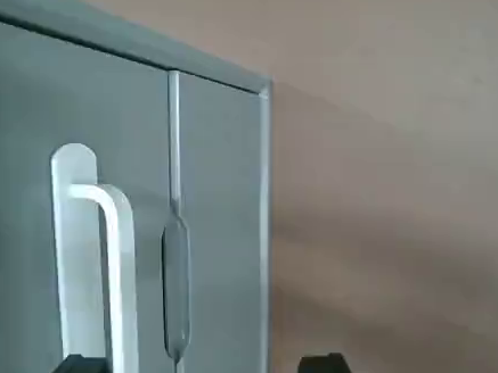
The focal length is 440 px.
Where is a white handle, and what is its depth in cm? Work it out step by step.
Location: (75, 221)
Edge pixels: (61, 315), (136, 311)
Apparent span = √((136 - 61)² + (315 - 311)²) = 75 px
Real span ≈ 3.9 cm
Depth = focal length · real span / apparent span = 440 · 3.9 / 75 = 22.9 cm
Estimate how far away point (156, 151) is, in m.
0.296
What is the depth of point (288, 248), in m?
0.459
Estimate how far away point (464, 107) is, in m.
0.370
